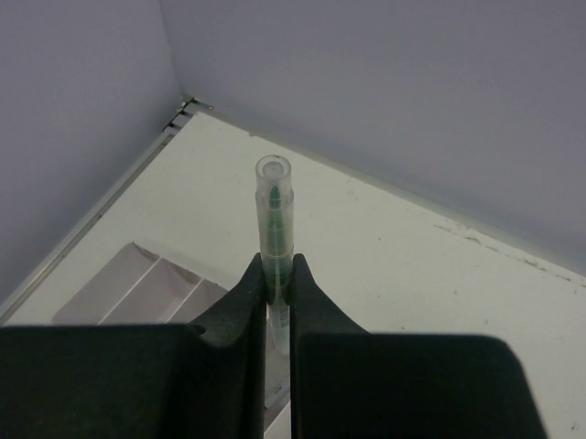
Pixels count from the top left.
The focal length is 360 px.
**Depth to the surface at [434, 193], please. Answer in a sentence.**
In this image, the depth of the surface at [434, 193] is roughly 485 mm.

**How far apart are the surface at [434, 193] and the surface at [6, 187] in real space, point to point? Answer in a sentence.**
In the real scene, the surface at [434, 193] and the surface at [6, 187] are separated by 495 mm, point to point.

**From where this photo was taken, how far away is the surface at [124, 115]? Answer in a sentence.**
The camera depth at the surface at [124, 115] is 465 mm.

**Range to the surface at [137, 171]? Answer in a sentence.**
In camera coordinates, the surface at [137, 171] has a depth of 477 mm.

**how far the surface at [87, 264] from the surface at [137, 171]
Answer in a sentence.**
A straight line from the surface at [87, 264] to the surface at [137, 171] would be 145 mm long.

**Looking at this photo, what's the depth of the surface at [545, 210]? Answer in a sentence.**
The surface at [545, 210] lies at roughly 428 mm from the camera.

